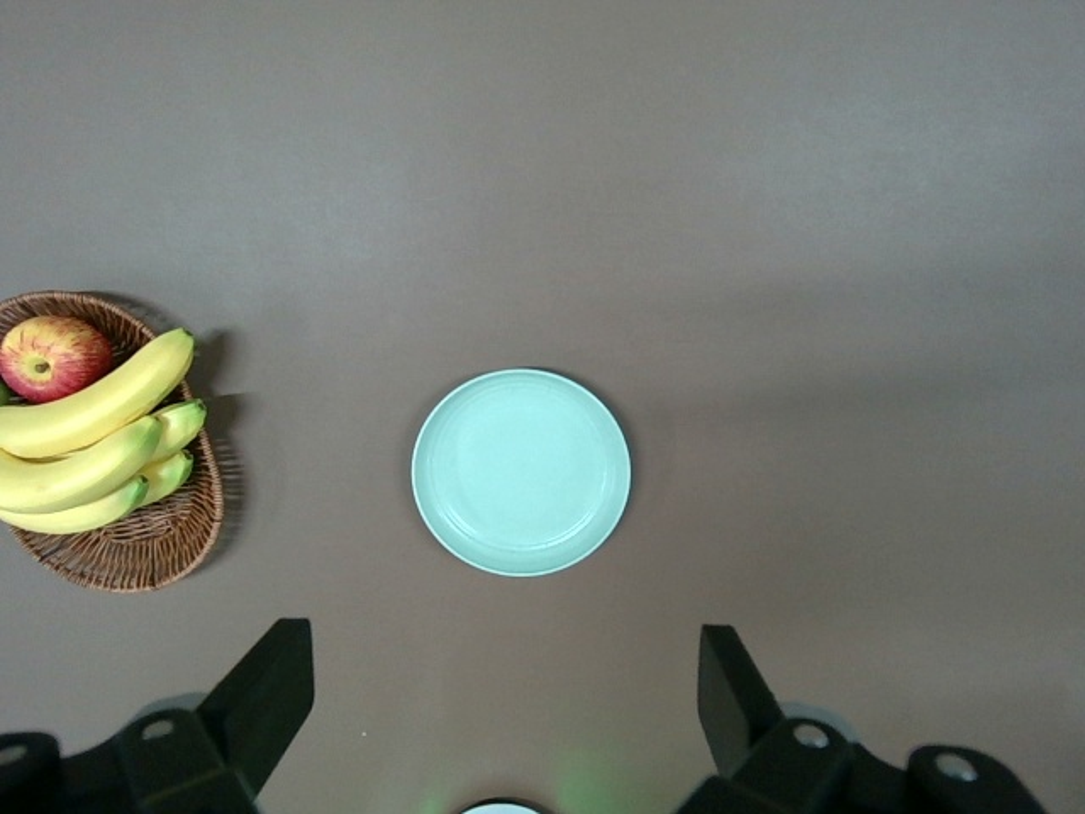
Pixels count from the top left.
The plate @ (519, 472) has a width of 20 centimeters.
